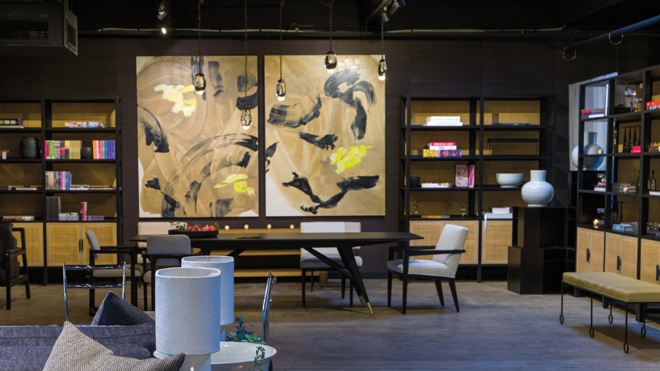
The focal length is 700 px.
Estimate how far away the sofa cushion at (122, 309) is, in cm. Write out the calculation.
Opposite edges: (94, 316), (155, 315)
Real span: about 23.6 cm
Span in the image = sqrt((155 - 94)^2 + (316 - 315)^2) = 61 px
Depth = focal length * real span / span in the image = 700 * 23.6 / 61 = 270.8 cm
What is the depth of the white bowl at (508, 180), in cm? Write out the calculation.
Opposite edges: (496, 180), (523, 180)
Real span: about 35.2 cm
Span in the image = 523 - 496 = 27 px
Depth = focal length * real span / span in the image = 700 * 35.2 / 27 = 912.6 cm
